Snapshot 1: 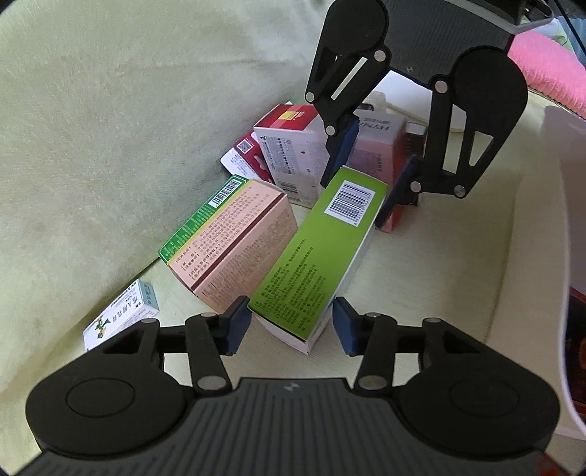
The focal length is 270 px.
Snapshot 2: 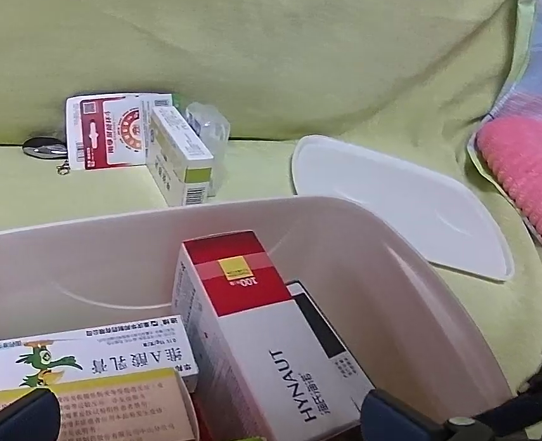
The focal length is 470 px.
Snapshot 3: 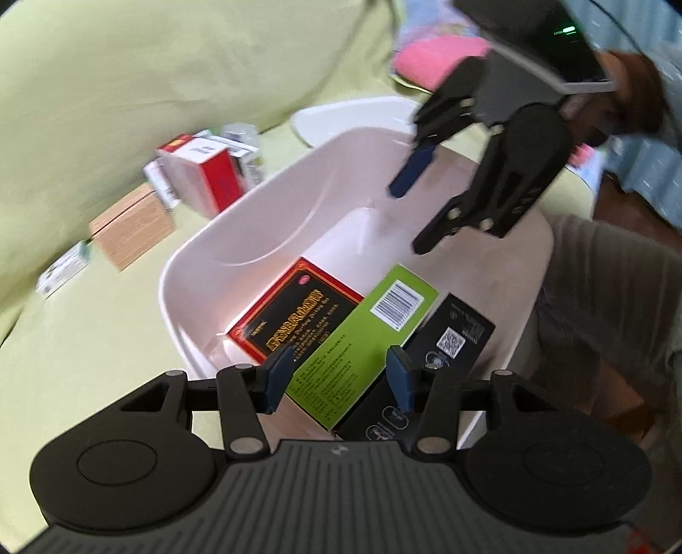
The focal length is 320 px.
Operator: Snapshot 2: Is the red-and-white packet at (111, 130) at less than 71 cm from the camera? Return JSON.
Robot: {"estimate": true}
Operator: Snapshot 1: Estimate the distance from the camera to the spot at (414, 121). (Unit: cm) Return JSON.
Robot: {"estimate_cm": 33.8}
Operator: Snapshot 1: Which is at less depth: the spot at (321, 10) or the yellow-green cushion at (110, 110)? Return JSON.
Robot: {"estimate": "yellow-green cushion at (110, 110)"}
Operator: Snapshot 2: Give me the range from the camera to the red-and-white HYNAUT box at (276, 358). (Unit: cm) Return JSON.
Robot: {"estimate_cm": 21.6}
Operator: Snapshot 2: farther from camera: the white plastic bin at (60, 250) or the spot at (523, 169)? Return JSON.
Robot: {"estimate": "spot at (523, 169)"}
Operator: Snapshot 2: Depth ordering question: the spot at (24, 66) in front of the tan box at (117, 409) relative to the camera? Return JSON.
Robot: {"estimate": false}
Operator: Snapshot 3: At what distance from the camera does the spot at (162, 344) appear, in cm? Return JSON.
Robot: {"estimate_cm": 30.9}
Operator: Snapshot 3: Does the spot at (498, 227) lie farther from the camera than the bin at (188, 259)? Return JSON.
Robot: {"estimate": false}
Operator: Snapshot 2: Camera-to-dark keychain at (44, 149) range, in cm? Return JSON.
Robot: {"estimate_cm": 49.0}
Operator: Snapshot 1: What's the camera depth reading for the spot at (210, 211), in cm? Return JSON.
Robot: {"estimate_cm": 24.7}
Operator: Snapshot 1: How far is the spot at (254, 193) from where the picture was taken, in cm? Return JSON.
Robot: {"estimate_cm": 22.1}
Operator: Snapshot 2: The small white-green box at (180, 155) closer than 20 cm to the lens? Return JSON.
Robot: {"estimate": false}
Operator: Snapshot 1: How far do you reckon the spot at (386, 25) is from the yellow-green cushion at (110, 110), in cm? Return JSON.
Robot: {"estimate_cm": 21.1}
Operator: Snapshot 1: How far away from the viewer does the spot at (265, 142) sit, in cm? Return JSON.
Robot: {"estimate_cm": 24.1}
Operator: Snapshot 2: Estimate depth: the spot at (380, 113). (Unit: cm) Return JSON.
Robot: {"estimate_cm": 67.2}
